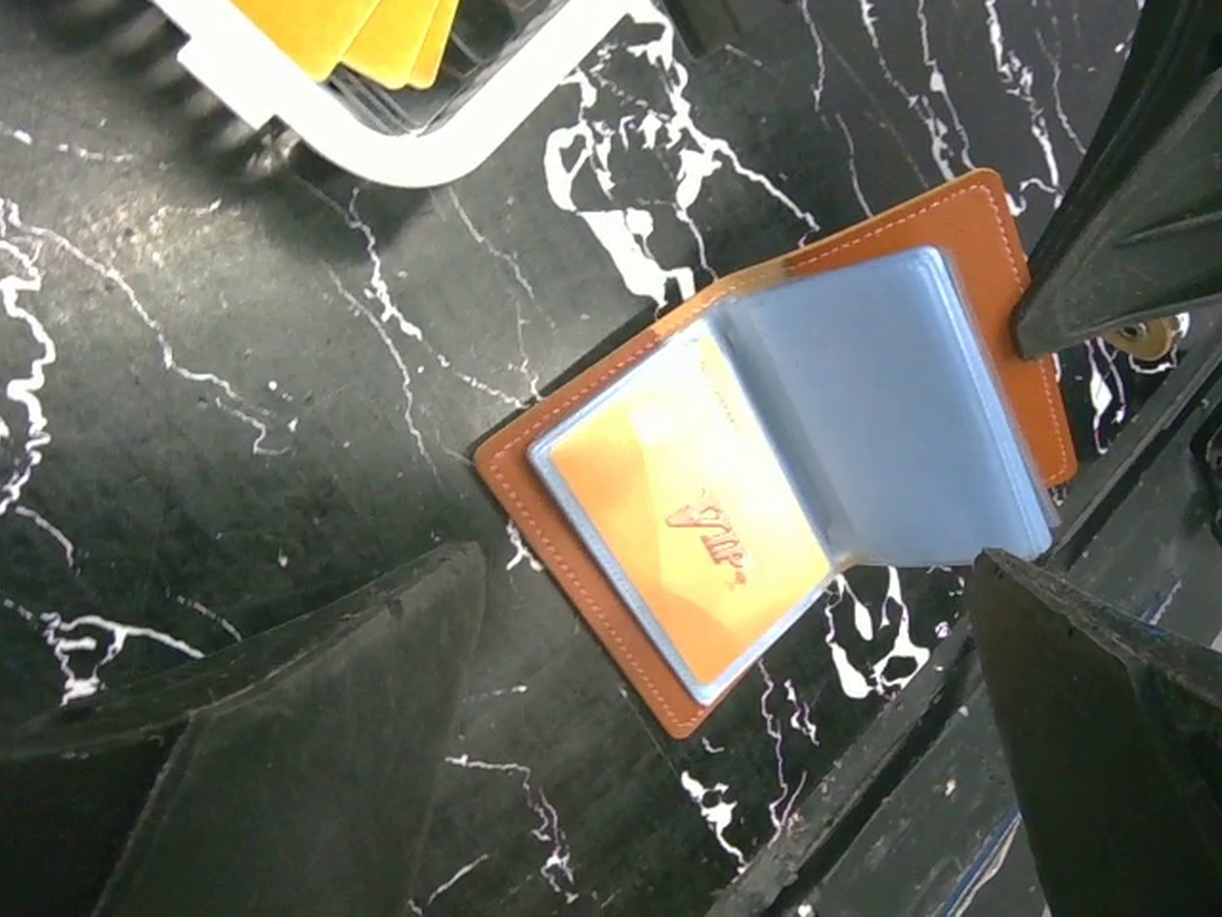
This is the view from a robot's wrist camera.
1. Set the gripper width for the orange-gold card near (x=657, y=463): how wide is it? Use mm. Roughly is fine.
59
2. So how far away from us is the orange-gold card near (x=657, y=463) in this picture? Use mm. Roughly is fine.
217
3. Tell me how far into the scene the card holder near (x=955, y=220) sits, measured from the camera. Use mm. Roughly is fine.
213
